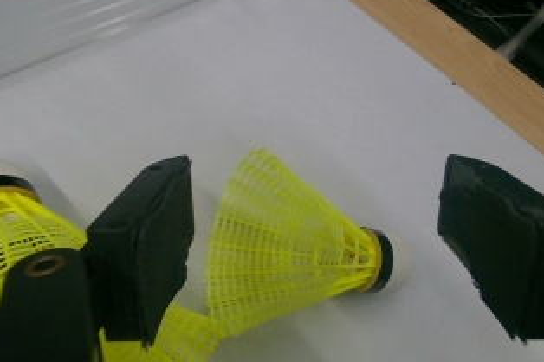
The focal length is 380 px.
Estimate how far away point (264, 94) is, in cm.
21.0
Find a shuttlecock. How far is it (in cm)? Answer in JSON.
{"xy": [293, 255], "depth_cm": 14.2}
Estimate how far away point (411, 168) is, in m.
0.207
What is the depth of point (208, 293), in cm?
14.8
